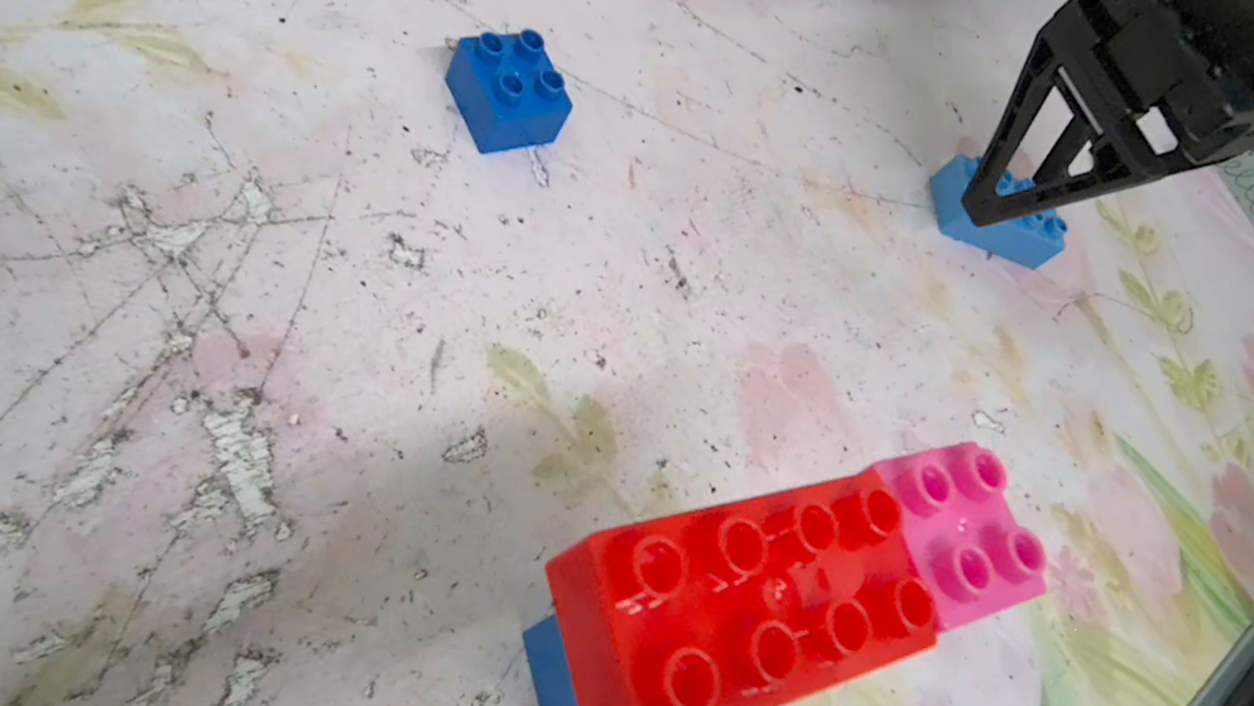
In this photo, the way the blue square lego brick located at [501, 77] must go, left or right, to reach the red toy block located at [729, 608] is right.
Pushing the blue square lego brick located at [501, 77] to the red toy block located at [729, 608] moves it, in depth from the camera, closer
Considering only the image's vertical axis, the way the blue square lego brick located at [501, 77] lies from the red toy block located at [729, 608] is up.
